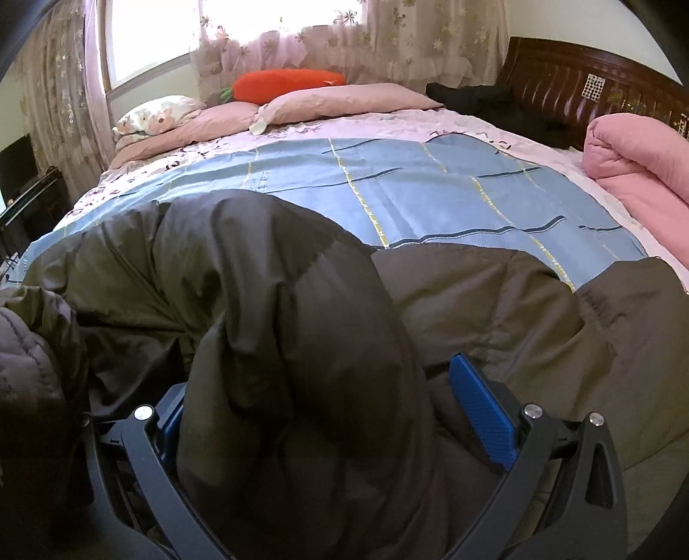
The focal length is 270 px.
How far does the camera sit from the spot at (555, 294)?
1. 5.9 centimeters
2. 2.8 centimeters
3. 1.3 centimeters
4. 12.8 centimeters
4
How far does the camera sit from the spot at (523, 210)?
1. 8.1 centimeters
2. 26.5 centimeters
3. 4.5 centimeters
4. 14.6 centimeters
2
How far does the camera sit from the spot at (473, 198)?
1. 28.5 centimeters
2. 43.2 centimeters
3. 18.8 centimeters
1
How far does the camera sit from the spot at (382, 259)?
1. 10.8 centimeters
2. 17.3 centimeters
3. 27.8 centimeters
2
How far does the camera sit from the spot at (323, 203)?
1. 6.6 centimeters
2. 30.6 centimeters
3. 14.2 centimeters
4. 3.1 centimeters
2
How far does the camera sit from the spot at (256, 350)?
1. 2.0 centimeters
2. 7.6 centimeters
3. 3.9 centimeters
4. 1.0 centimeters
2
